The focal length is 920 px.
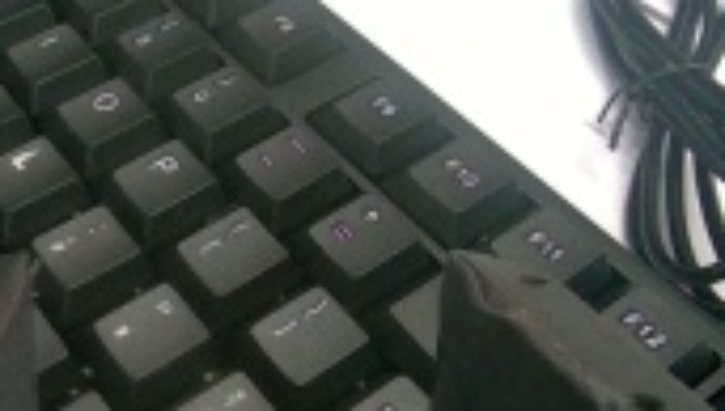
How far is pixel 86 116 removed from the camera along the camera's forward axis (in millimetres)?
159

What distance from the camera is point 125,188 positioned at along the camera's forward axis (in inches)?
5.91

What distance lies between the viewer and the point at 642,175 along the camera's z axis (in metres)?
0.200

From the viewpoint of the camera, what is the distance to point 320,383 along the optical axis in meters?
0.134

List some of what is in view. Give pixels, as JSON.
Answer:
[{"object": "cable coil", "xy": [697, 129]}]

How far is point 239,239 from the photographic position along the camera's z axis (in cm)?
14.7

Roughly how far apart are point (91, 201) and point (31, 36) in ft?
0.143

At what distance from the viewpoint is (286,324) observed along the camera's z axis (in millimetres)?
138

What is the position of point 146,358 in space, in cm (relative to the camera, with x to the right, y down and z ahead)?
(-3.1, 2.2, 13.0)

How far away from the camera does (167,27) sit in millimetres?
177

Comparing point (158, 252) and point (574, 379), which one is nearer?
point (574, 379)

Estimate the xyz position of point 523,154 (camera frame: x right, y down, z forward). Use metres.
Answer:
(0.032, -0.010, 0.203)

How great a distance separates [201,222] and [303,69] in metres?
0.042

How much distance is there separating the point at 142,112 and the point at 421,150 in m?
0.050

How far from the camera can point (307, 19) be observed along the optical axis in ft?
0.602

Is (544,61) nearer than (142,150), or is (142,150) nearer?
(142,150)

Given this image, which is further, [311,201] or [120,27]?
[120,27]

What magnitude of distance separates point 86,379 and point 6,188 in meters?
0.038
